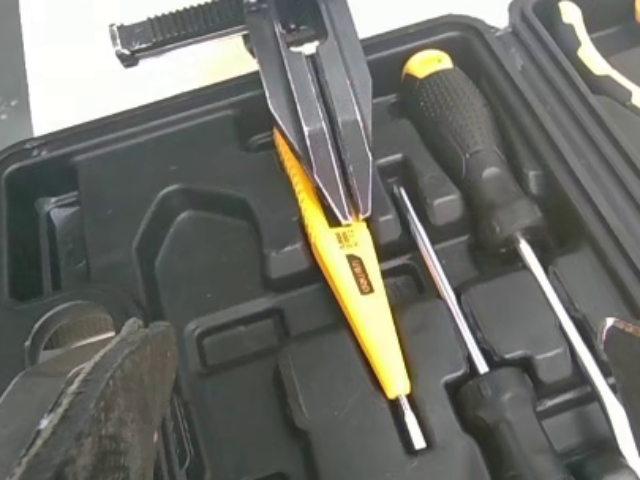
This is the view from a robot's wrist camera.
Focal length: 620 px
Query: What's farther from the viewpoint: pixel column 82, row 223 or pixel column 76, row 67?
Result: Pixel column 76, row 67
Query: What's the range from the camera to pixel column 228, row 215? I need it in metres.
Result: 0.212 metres
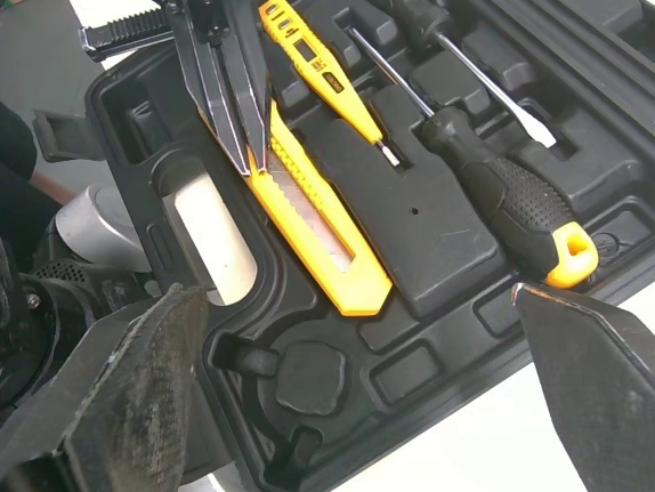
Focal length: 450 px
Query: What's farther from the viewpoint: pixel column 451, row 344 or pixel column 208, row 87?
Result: Pixel column 208, row 87
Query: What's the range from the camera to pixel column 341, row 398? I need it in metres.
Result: 0.156 metres
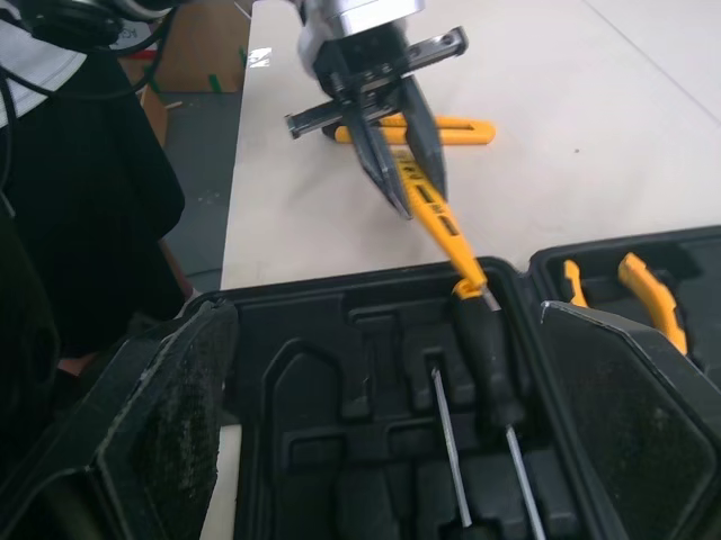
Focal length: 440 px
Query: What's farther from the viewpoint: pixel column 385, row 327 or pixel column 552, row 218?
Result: Pixel column 552, row 218
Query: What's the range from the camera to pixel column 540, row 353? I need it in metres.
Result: 0.213 metres
